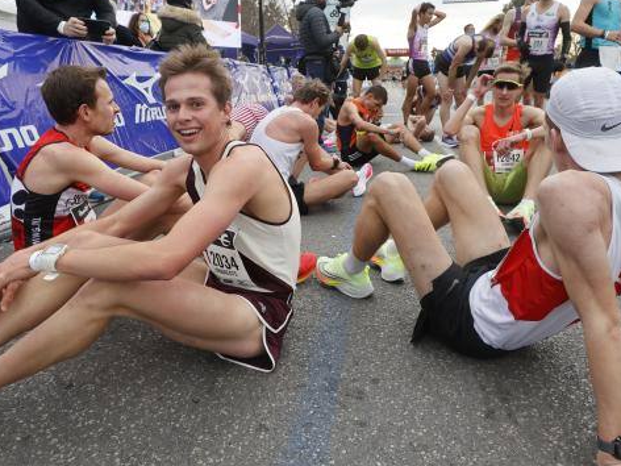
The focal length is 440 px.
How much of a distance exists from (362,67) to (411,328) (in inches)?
251

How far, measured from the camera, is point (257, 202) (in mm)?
1680

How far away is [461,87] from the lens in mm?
9307

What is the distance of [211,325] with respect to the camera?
5.33 ft

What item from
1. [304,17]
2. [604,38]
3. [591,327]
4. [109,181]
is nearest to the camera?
[591,327]

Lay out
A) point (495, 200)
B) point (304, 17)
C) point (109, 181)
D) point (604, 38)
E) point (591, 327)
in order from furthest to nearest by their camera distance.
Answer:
point (304, 17) → point (604, 38) → point (495, 200) → point (109, 181) → point (591, 327)

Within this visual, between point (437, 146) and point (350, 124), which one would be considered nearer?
point (350, 124)

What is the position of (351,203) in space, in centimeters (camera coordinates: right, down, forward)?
(42, -31, 439)

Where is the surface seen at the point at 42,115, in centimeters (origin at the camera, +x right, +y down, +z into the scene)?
(-212, -94, 339)

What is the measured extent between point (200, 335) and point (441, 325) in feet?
3.21

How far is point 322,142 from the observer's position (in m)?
7.18

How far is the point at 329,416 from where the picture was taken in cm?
161

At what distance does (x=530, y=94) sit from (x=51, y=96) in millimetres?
6991

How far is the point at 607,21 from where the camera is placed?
17.2ft

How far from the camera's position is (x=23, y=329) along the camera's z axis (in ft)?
5.42

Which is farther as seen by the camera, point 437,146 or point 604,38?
point 437,146

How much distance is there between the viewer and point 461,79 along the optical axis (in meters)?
9.39

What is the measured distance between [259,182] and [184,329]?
611mm

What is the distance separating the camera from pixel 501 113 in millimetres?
3937

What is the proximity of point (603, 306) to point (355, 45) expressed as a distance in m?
7.02

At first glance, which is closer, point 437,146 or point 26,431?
point 26,431

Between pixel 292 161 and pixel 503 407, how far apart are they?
8.76 feet

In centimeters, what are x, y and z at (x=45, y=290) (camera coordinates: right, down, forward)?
(-97, 20, 160)
